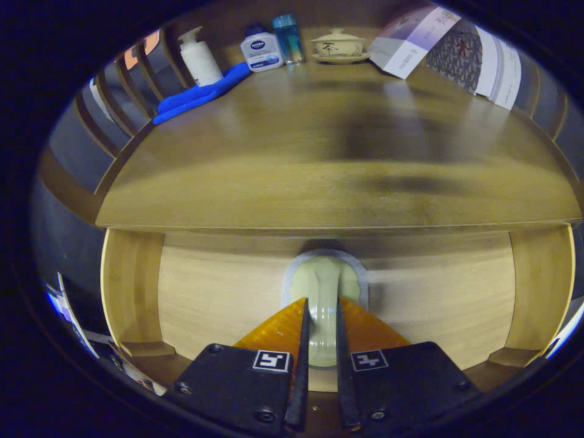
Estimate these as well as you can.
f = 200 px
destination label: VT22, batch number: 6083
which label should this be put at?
VT22
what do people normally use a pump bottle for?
it's for dispensing liquids like soap or lotion by pressing the top.
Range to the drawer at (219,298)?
19.3cm
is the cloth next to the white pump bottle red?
no, it's blue
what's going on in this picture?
a gripper is reaching into an open wooden drawer with a pale green object in it, and some bottles, a blue cloth and a small lidded dish sit on the wooden surface behind.
